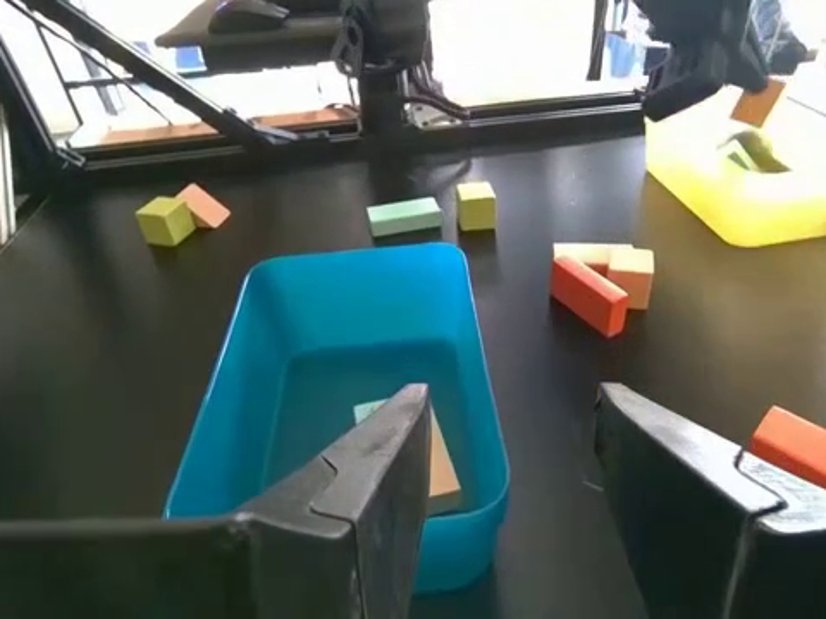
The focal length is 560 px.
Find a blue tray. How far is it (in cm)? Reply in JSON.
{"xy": [355, 325], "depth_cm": 36.3}
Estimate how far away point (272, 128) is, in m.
0.608
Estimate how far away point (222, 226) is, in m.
0.508
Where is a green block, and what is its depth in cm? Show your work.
Location: (167, 224)
Edges: (142, 233), (188, 210)
Size in the image = √((188 − 142)² + (233 − 210)²) = 51 px
Physical size ≈ 4.3 cm
Depth = focal length × physical size / size in the image = 560 × 4.3 / 51 = 47.2 cm
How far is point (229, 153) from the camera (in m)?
0.597
